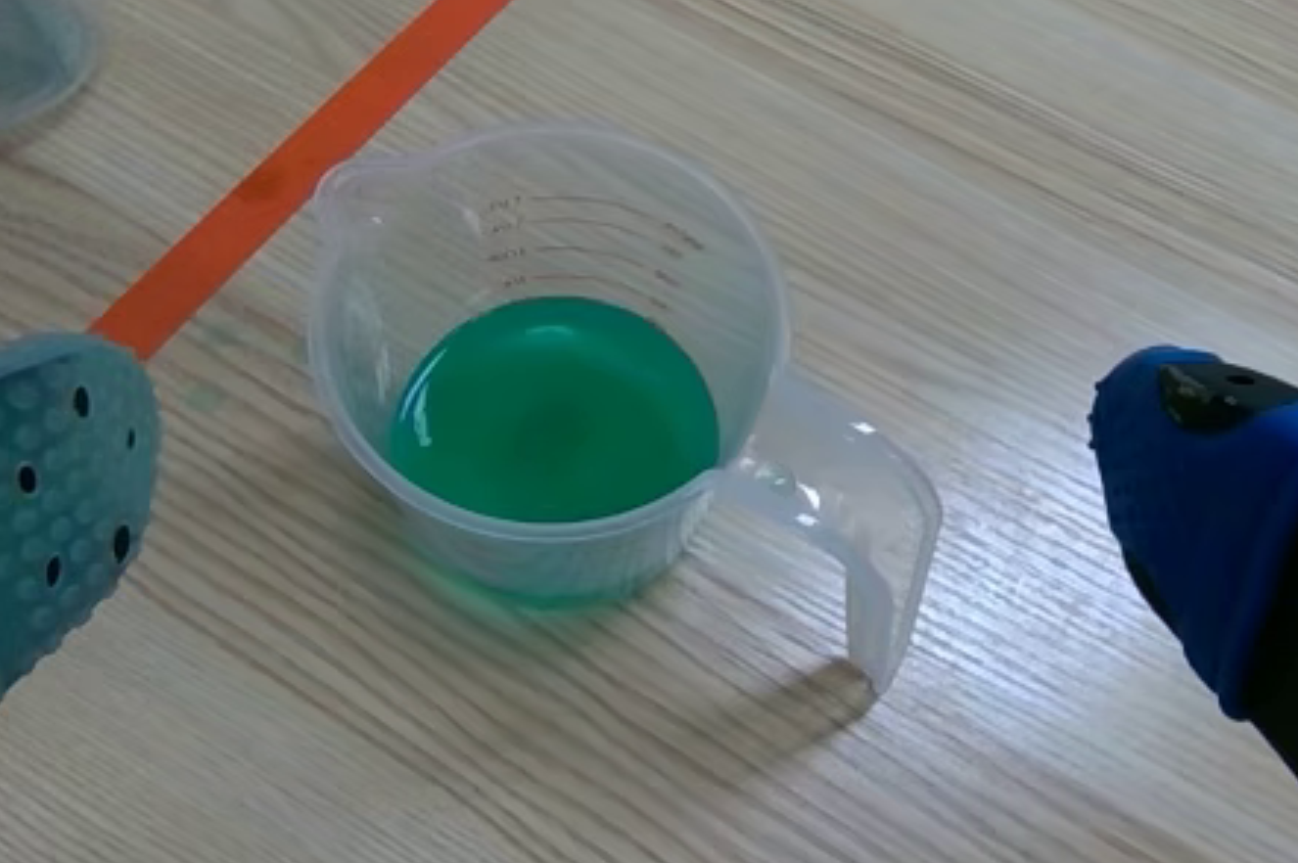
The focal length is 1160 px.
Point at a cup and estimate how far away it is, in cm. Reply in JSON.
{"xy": [474, 224], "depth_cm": 25.8}
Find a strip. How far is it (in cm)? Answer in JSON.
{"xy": [195, 268], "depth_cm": 31.9}
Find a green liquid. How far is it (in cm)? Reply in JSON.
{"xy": [559, 409], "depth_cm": 29.2}
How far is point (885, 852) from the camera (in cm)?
26.4
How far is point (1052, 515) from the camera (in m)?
0.31
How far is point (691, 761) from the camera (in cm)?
26.9
